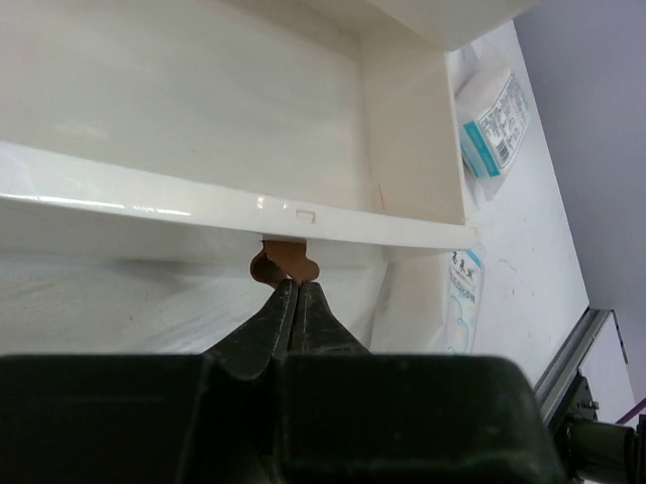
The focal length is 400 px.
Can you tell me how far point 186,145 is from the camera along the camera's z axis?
204mm

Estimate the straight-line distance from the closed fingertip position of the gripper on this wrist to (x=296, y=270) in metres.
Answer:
0.008

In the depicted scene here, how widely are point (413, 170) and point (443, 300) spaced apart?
85 millimetres

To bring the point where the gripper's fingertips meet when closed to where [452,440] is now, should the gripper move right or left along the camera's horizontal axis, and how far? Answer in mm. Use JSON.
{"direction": "right", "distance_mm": 16}

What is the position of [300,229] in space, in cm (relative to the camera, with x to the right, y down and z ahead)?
(-0.5, -0.6, 14.4)

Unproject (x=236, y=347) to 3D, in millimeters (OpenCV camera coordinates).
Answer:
(-17, 22, 85)

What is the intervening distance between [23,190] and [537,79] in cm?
69.4

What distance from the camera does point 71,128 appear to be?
17.0 centimetres

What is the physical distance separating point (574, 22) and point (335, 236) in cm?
61.7

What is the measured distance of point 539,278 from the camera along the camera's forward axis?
47.9cm

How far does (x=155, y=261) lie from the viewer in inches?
7.29

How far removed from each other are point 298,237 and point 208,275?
0.078 metres

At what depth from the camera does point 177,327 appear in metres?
0.187

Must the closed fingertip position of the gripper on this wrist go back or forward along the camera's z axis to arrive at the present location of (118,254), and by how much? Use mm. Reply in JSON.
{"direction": "forward", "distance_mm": 21}

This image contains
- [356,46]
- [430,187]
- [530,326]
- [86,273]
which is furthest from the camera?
[530,326]

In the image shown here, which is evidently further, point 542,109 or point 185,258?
point 542,109

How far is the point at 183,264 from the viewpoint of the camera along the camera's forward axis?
194 millimetres

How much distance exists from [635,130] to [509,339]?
37.7 centimetres

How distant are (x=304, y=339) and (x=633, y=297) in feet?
2.344

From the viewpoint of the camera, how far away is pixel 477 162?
37.5cm

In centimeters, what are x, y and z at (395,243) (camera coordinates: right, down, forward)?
(3.6, -0.1, 18.0)

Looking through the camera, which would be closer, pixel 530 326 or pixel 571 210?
pixel 530 326

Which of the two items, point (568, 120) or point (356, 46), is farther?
point (568, 120)

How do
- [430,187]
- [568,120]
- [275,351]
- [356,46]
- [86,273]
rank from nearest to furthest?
[275,351], [86,273], [430,187], [356,46], [568,120]

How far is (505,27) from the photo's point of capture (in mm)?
524

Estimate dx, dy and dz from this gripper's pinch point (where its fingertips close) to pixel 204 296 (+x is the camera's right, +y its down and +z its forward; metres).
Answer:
(-0.050, 0.009, 0.049)

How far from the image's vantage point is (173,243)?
16.2 cm
